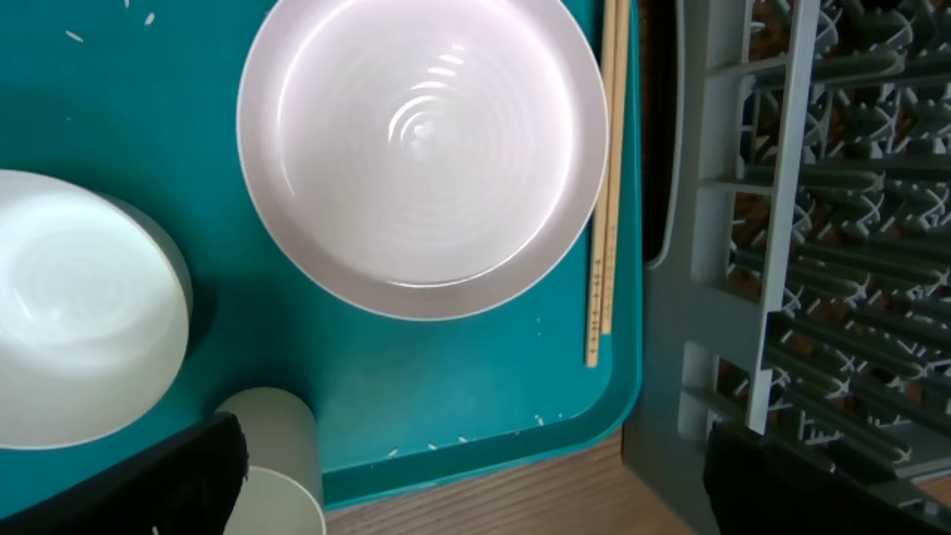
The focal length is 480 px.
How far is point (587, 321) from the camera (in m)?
0.305
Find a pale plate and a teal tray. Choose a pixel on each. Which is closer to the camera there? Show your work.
Pale plate: pixel (424, 110), depth ≈ 25.3 cm
Teal tray: pixel (121, 98), depth ≈ 22.3 cm
Depths: 22.3 < 25.3
Closer: teal tray
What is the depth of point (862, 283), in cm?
23.1
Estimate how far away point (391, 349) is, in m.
0.284
